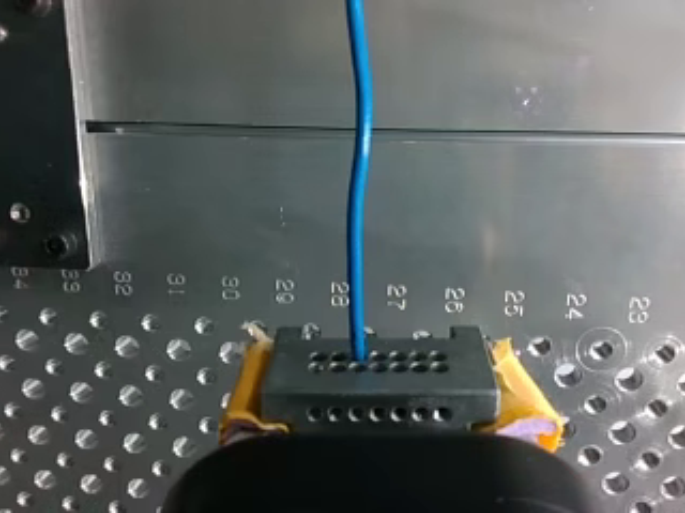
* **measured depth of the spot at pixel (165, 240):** 23 centimetres
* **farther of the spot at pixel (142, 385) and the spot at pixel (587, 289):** the spot at pixel (142, 385)
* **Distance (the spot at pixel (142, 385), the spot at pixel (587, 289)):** 17 centimetres
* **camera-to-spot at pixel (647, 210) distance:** 20 centimetres
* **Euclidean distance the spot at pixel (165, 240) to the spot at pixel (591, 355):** 15 centimetres
